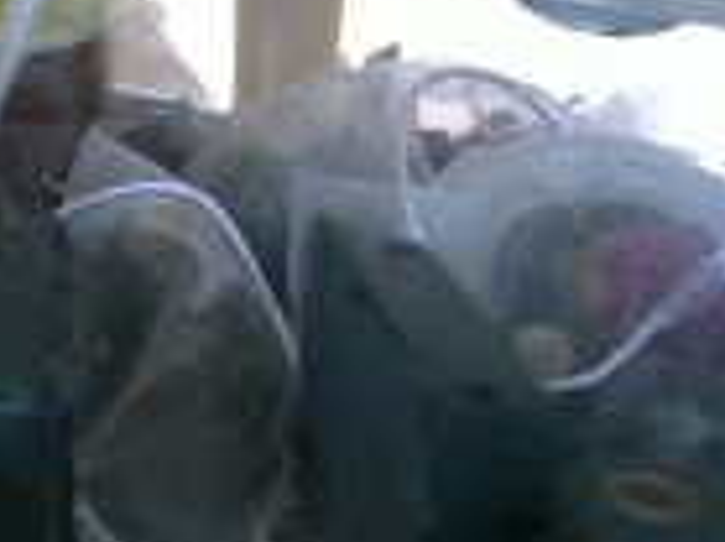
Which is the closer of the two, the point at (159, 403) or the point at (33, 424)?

the point at (33, 424)

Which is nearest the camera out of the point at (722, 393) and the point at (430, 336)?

the point at (430, 336)

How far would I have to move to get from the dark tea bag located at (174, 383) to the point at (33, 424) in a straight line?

around 26 mm

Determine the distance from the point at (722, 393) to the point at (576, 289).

around 17 mm

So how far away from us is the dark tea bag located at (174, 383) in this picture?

around 95 mm

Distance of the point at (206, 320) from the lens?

around 95 mm

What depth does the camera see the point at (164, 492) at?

around 98 mm

